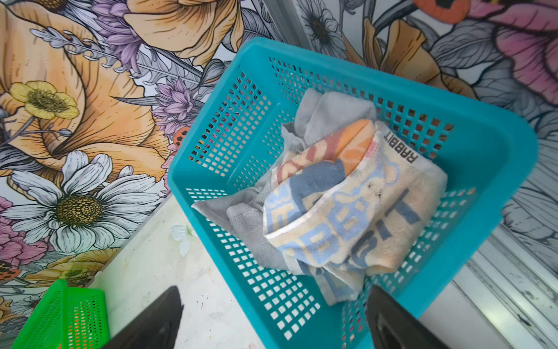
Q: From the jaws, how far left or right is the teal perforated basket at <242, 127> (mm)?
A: 55 millimetres to the left.
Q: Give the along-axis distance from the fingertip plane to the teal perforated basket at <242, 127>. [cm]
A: Approximately 30.8 centimetres.
